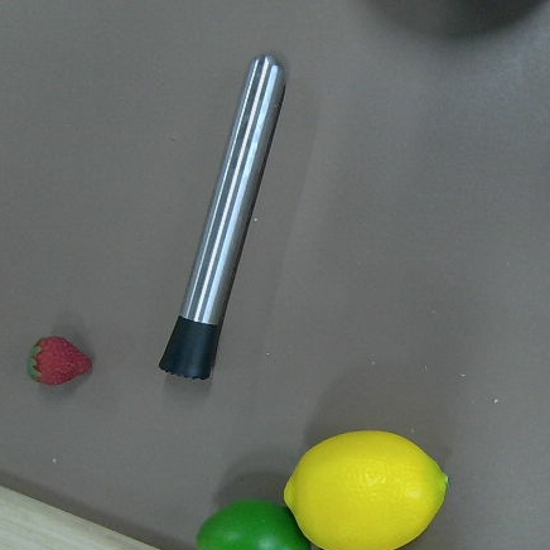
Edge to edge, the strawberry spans 3.2 cm.
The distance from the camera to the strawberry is 37.6 cm.
